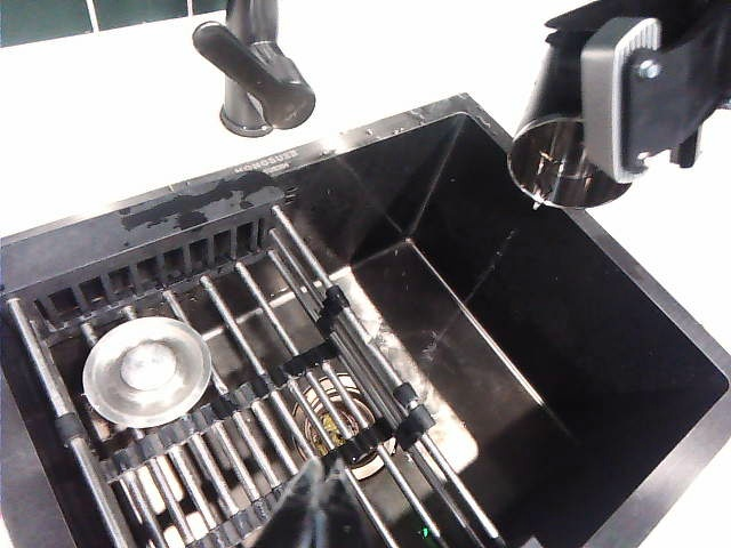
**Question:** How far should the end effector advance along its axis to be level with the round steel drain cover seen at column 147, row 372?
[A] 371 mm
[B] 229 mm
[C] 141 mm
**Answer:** [B] 229 mm

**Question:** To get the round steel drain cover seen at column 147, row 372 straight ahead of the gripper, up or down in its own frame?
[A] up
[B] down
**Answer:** [B] down

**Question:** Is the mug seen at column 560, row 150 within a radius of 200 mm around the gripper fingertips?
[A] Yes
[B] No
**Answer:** [B] No

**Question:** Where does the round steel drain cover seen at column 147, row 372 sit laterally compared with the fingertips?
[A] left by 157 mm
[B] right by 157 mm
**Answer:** [A] left by 157 mm

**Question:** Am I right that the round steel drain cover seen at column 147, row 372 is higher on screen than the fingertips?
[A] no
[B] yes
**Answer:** [B] yes

